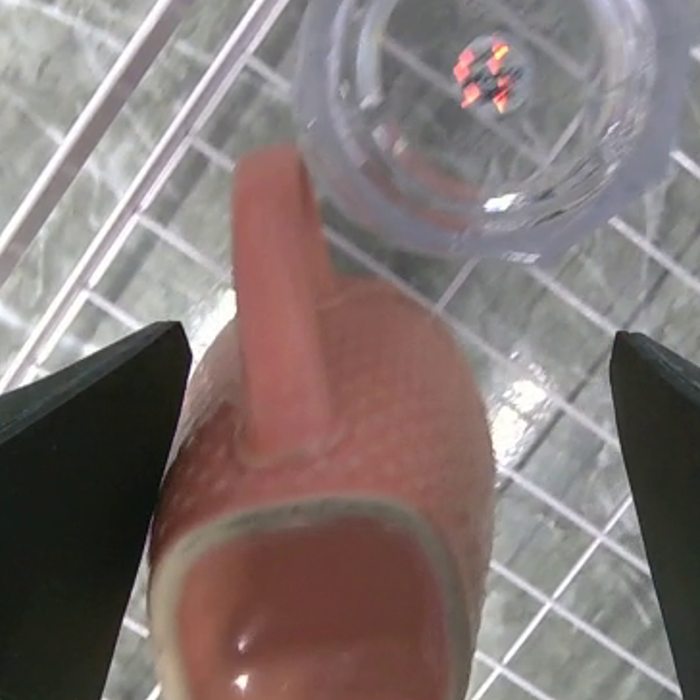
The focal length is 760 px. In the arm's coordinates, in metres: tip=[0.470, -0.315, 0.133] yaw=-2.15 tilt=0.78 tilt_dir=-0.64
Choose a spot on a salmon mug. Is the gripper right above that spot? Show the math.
Salmon mug: at (325, 522)
Where the gripper would land: (398, 346)
Gap right in the image ≈ -0.012 m
Gap up in the image ≈ -0.021 m
Image right, in the arm's axes = (cos(yaw), sin(yaw)) = (cos(-2.15), sin(-2.15)) = (-0.547, -0.837)
Image up, in the arm's axes = (-sin(yaw), cos(yaw)) = (0.837, -0.547)
Move = gap right × image right + gap up × image up = -0.012 × (-0.547, -0.837) + (-0.021) × (0.837, -0.547) = (-0.011, 0.022) m
Goal = tip + move = (0.470, -0.315) + (-0.011, 0.022) = (0.459, -0.293) m
Distance to move = √((-0.011)² + 0.022²) = 0.025 m
Lined up (within 0.02 m)? 0.025 ≥ 0.02, so no
